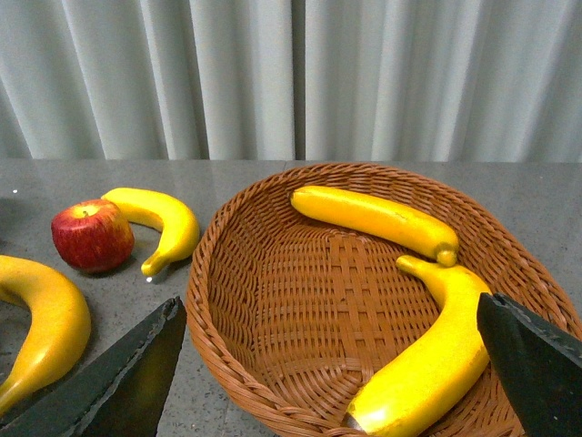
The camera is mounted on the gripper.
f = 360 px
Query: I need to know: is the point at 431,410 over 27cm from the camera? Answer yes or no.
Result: No
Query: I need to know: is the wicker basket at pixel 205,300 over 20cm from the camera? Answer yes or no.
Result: Yes
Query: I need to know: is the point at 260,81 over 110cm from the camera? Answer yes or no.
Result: No
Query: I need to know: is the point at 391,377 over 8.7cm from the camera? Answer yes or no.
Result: Yes
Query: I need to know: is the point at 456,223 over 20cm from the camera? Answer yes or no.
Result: Yes
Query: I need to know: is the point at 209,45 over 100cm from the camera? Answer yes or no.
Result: No
